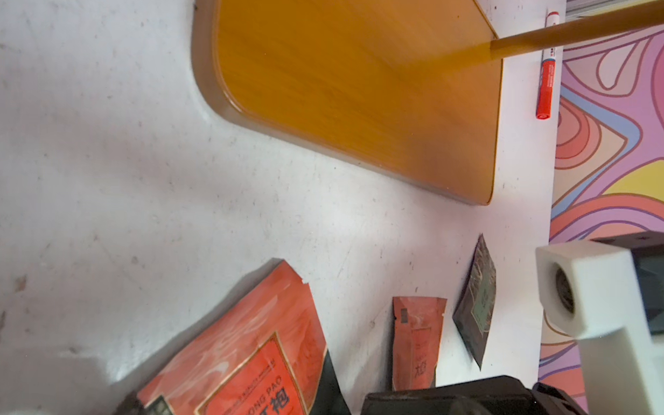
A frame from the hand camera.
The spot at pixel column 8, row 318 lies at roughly 2.9 in from the camera.
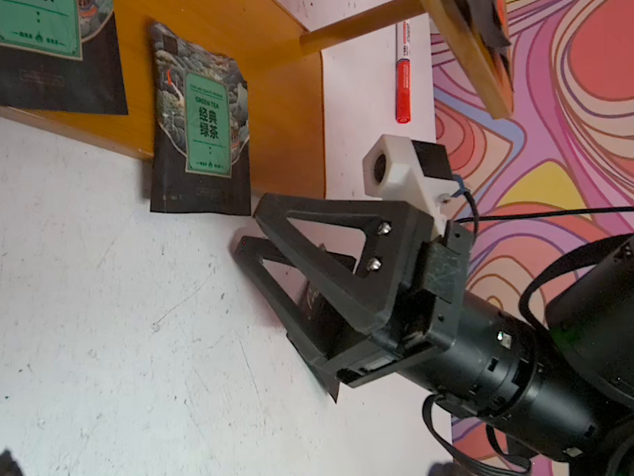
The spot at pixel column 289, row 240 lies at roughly 9.5 in from the camera.
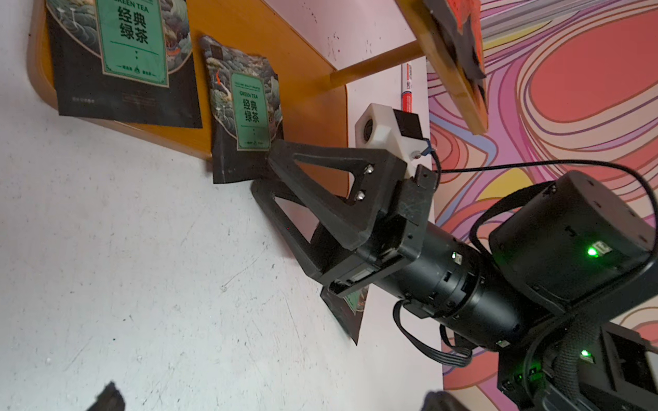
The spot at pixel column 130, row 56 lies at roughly 6.6 in from the camera.
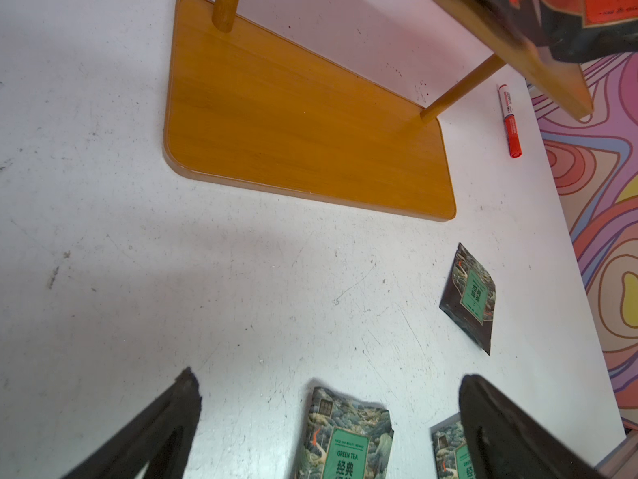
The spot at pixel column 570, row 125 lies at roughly 23.4 in from the camera.
